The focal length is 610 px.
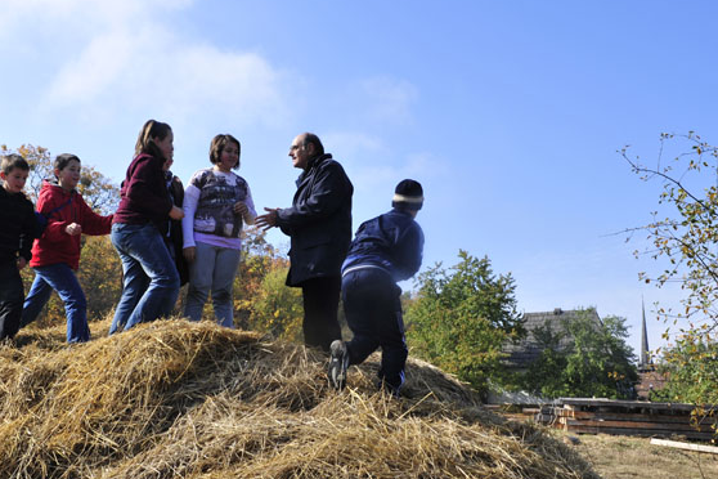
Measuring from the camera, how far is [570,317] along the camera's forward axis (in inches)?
1821

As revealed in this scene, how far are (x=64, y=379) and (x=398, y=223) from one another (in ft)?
7.82

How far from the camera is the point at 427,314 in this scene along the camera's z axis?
33217 millimetres

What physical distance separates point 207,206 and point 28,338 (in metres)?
1.87

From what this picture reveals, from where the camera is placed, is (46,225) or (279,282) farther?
(279,282)

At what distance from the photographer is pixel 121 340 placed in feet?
12.3

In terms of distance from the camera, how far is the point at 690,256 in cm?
666

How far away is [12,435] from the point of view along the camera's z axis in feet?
10.6

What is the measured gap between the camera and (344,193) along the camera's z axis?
4.63 m

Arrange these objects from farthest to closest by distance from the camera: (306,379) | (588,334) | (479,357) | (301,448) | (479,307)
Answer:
(588,334) > (479,307) > (479,357) > (306,379) > (301,448)

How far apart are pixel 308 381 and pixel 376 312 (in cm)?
62

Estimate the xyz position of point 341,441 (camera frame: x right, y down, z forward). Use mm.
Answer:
(-84, 955, 2858)

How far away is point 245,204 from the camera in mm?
5289

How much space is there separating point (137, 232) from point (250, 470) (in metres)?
2.77

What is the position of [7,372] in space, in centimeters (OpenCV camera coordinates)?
(-230, 87, 382)

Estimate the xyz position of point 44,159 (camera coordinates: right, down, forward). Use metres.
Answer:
(-14.72, -3.76, 27.96)

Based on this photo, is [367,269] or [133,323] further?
[133,323]

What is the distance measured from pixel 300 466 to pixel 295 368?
1.14 m

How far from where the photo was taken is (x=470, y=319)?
97.8ft

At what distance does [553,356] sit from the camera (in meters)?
39.8

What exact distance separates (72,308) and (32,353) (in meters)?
0.80

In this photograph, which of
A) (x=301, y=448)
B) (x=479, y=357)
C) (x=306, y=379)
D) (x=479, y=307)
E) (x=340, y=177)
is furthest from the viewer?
(x=479, y=307)

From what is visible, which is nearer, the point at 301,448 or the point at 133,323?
the point at 301,448
